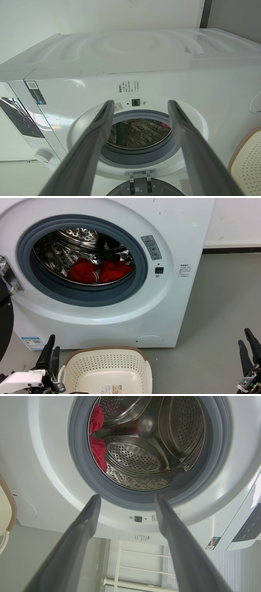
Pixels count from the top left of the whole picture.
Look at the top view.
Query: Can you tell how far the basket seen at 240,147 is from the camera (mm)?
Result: 410mm
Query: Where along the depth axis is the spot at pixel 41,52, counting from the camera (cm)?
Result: 45.2cm
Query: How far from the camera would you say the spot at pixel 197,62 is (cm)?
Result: 32.5cm
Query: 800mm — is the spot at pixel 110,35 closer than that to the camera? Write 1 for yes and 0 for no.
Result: 1
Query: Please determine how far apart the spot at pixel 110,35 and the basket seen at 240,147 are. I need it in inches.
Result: 26.4in
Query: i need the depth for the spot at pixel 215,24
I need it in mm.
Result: 702mm
